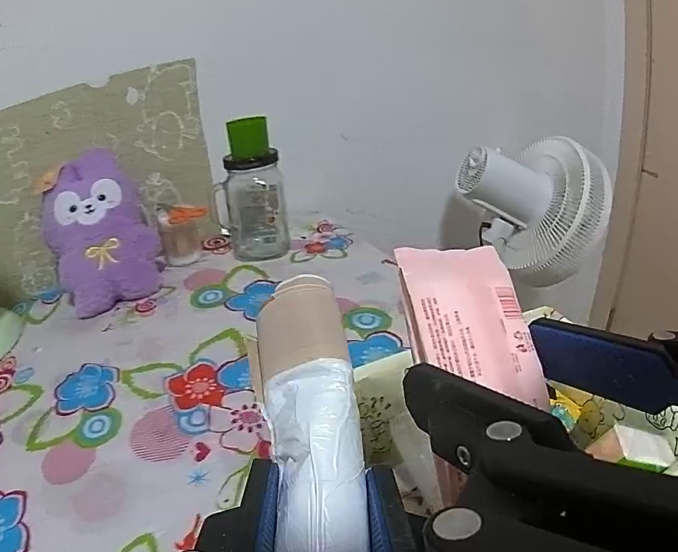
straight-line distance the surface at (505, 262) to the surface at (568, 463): 0.825 m
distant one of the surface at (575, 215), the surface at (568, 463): The surface at (575, 215)
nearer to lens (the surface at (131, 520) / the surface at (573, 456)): The surface at (573, 456)
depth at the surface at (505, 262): 0.844 m
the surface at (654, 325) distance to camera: 1.117 m
